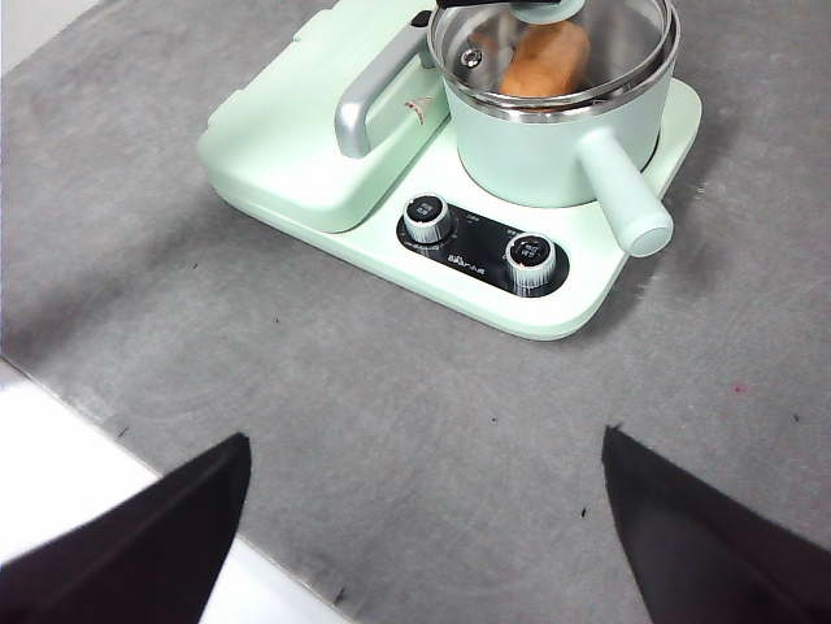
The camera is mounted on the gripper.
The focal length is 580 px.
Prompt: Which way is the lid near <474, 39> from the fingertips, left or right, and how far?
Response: right 3.3cm

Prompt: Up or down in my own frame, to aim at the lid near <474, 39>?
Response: up

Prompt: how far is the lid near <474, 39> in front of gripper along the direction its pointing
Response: 33.8cm

